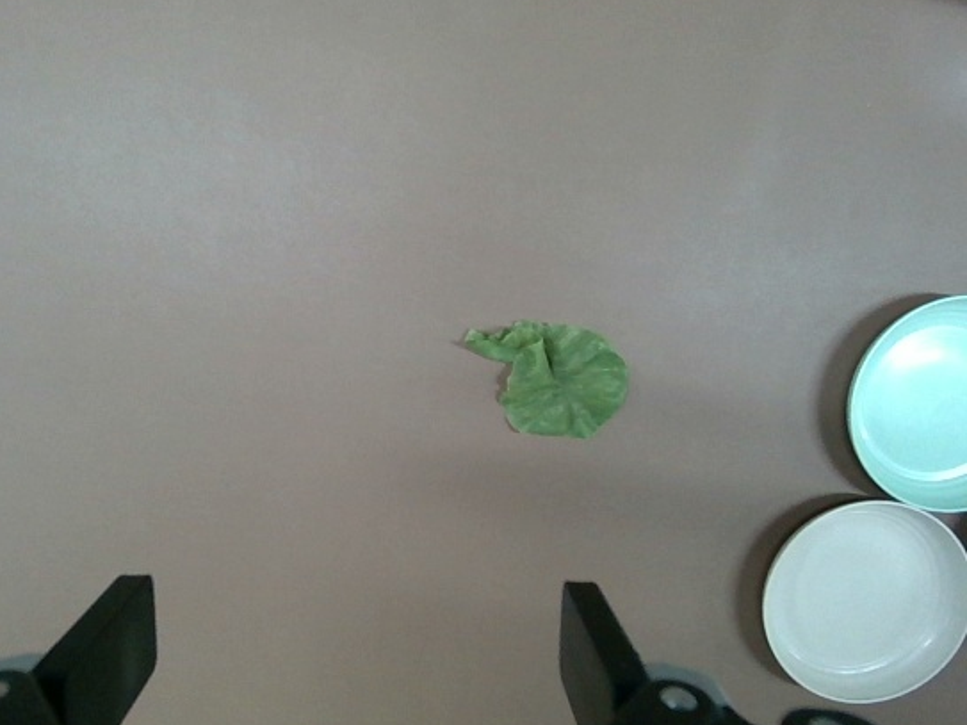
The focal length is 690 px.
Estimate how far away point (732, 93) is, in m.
0.603
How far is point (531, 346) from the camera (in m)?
0.614
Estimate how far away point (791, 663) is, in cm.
64.5
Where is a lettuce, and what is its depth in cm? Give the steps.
Location: (556, 380)
Endpoints: (541, 435), (548, 325)
Span in pixels = sqrt((548 - 541)**2 + (435 - 325)**2) = 110 px
Real span ~ 10.1 cm
Distance from the camera = focal length * real span / span in pixels = 690 * 10.1 / 110 = 63.4 cm
